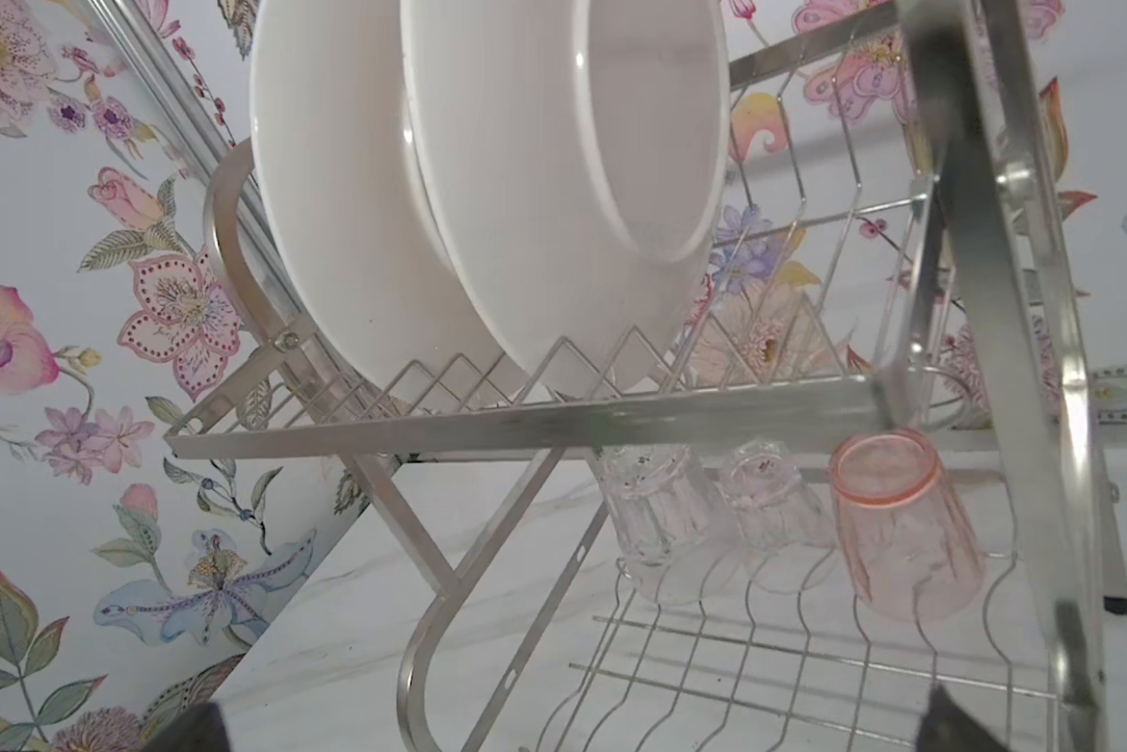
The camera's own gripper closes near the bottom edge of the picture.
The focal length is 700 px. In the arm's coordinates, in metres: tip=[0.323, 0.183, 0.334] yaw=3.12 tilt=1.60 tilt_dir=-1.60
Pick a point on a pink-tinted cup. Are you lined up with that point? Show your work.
Pink-tinted cup: pixel (907, 523)
Where the gripper would land if lowered vertically: below the picture
Error right in the picture: about 0.099 m
Error up in the picture: about 0.227 m
Picture right, in the arm's axes = (cos(yaw), sin(yaw)) = (cos(3.12), sin(3.12)) = (-1.000, 0.022)
Picture up, in the arm's axes = (-sin(yaw), cos(yaw)) = (-0.022, -1.000)
Move = error right * picture right + error up * picture up = 0.099 * (-1.000, 0.022) + 0.227 * (-0.022, -1.000) = (-0.104, -0.225) m
New position = tip + move = (0.323, 0.183) + (-0.104, -0.225) = (0.219, -0.042) m
Length of the move = sqrt((-0.104)^2 + (-0.225)^2) = 0.248 m
Lined up (within 0.02 m)? 0.248 >= 0.02, so no
